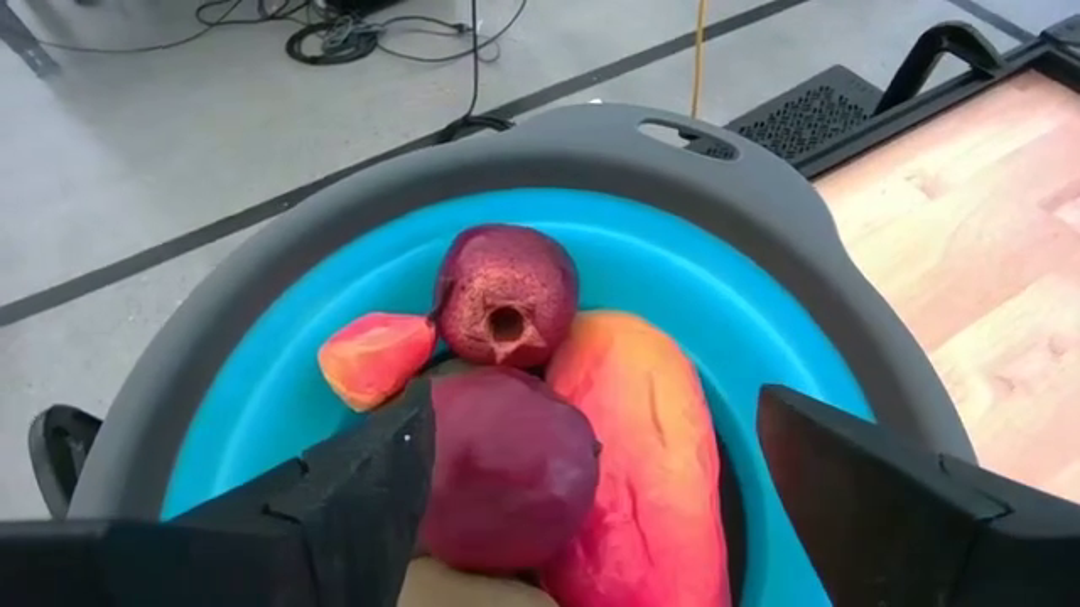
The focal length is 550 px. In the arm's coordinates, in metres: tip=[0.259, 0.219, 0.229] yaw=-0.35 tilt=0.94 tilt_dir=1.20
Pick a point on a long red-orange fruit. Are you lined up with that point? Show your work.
Long red-orange fruit: at (638, 440)
Going straight down, the gripper lands at: (587, 435)
Error right in the picture ≈ 0.017 m
Error up in the picture ≈ 0.007 m
Picture right, in the arm's axes = (cos(yaw), sin(yaw)) = (cos(-0.35), sin(-0.35)) = (0.939, -0.343)
Picture up, in the arm's axes = (-sin(yaw), cos(yaw)) = (0.343, 0.939)
Move = error right × picture right + error up × picture up = 0.017 × (0.939, -0.343) + 0.007 × (0.343, 0.939) = (0.018, 0.001) m
Goal = tip + move = (0.259, 0.219) + (0.018, 0.001) = (0.277, 0.220) m
Distance to move = √(0.018² + 0.001²) = 0.018 m
Lined up (within 0.02 m)? 0.018 < 0.02, so yes
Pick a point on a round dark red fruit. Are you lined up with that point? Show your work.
Round dark red fruit: at (505, 472)
Going straight down, the gripper lands at: (587, 435)
Error right in the picture ≈ -0.018 m
Error up in the picture ≈ -0.009 m
Picture right, in the arm's axes = (cos(yaw), sin(yaw)) = (cos(-0.35), sin(-0.35)) = (0.939, -0.343)
Picture up, in the arm's axes = (-sin(yaw), cos(yaw)) = (0.343, 0.939)
Move = error right × picture right + error up × picture up = -0.018 × (0.939, -0.343) + (-0.009) × (0.343, 0.939) = (-0.020, -0.002) m
Goal = tip + move = (0.259, 0.219) + (-0.020, -0.002) = (0.239, 0.217) m
Distance to move = √((-0.020)² + (-0.002)²) = 0.02010 m
Lined up (within 0.02 m)? 0.02010 ≥ 0.02, so no
